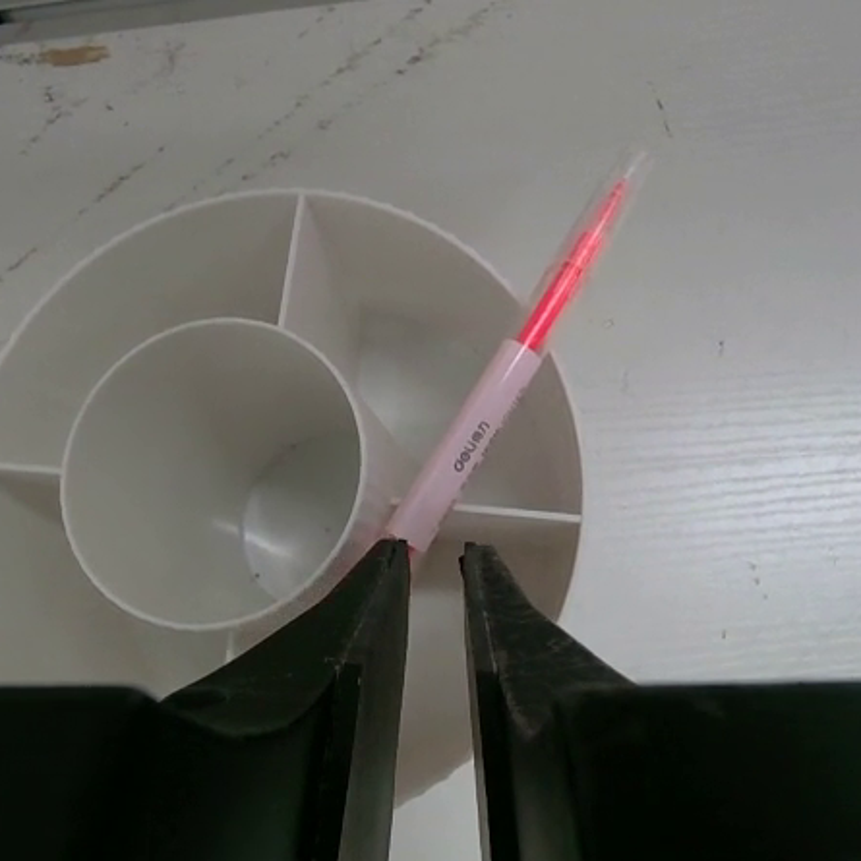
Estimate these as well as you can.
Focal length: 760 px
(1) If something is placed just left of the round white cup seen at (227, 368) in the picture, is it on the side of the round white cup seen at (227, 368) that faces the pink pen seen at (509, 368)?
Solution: no
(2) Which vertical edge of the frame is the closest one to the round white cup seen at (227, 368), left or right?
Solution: left
